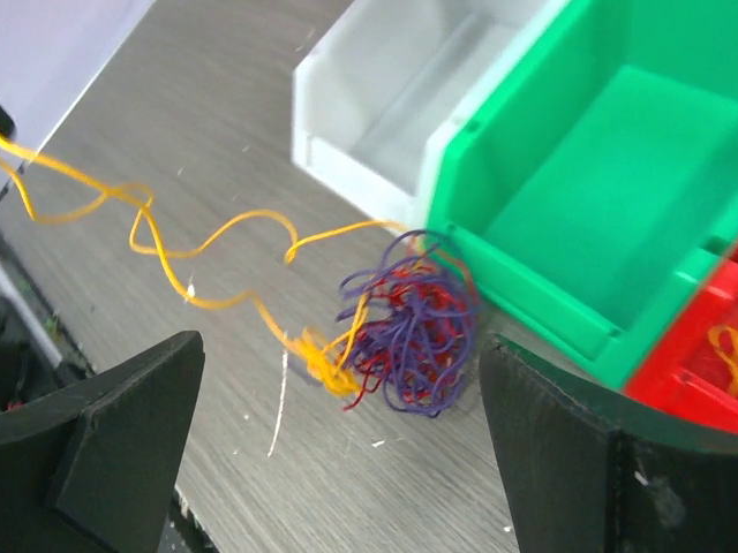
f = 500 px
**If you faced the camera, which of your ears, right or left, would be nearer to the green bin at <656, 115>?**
left

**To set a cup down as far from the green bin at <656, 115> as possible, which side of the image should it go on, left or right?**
left

